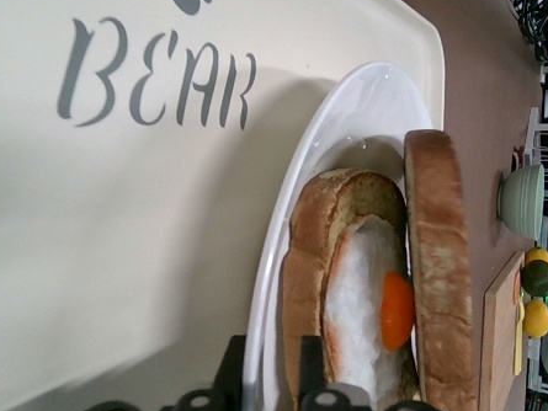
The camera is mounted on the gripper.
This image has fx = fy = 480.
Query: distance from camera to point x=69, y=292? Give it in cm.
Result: 12.9 cm
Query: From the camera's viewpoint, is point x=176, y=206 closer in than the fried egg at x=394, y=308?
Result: Yes
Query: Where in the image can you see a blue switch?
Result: Blue switch not found
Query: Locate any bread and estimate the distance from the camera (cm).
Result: x=441, y=276, 16.4 cm
